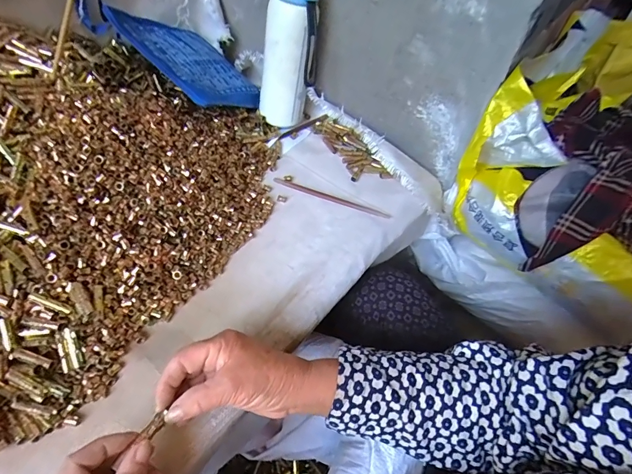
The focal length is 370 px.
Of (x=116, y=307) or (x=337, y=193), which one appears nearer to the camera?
(x=116, y=307)

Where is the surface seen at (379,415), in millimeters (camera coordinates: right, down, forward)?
(54, 153, 317)

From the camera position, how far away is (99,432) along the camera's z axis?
0.34 m

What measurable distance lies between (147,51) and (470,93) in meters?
0.45

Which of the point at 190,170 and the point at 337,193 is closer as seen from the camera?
the point at 190,170

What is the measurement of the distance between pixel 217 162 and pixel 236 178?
3.3 centimetres

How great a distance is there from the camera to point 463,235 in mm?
610

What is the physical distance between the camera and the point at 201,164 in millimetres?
483

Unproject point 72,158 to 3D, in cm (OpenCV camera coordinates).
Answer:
(-27.1, -8.8, 41.2)

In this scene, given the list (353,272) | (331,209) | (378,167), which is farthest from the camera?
(378,167)

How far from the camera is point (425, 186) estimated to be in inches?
21.78

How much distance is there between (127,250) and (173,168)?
4.46 inches

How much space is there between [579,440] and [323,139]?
0.50m

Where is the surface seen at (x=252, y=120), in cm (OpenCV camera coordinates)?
(-10.2, -18.9, 59.9)

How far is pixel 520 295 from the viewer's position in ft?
1.90

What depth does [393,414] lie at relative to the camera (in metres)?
0.32

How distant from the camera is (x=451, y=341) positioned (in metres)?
0.44

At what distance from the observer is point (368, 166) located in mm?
582

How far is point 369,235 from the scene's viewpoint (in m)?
0.49

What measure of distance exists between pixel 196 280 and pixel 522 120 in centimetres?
44.4

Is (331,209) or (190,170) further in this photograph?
(331,209)

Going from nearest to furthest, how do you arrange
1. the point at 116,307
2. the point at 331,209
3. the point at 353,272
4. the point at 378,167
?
the point at 116,307, the point at 353,272, the point at 331,209, the point at 378,167

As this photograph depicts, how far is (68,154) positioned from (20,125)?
78 millimetres
